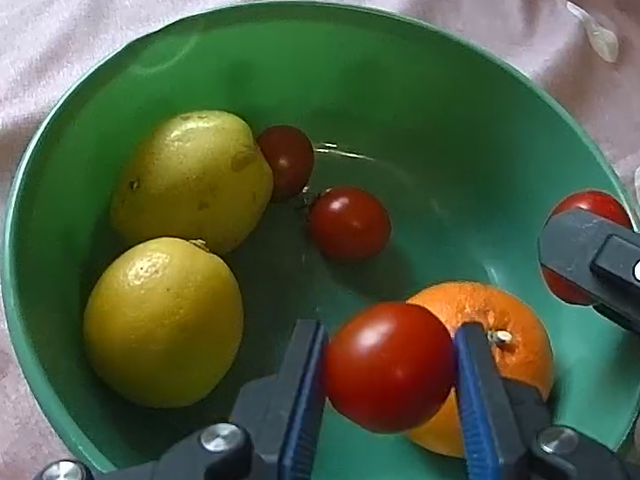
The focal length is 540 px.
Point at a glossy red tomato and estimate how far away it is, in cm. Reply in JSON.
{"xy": [392, 363], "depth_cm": 10.1}
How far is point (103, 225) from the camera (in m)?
0.171
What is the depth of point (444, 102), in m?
0.228
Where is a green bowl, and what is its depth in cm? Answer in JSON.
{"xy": [406, 111], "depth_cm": 23.6}
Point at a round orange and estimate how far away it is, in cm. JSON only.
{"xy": [518, 335], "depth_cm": 16.7}
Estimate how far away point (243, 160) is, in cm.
17.9
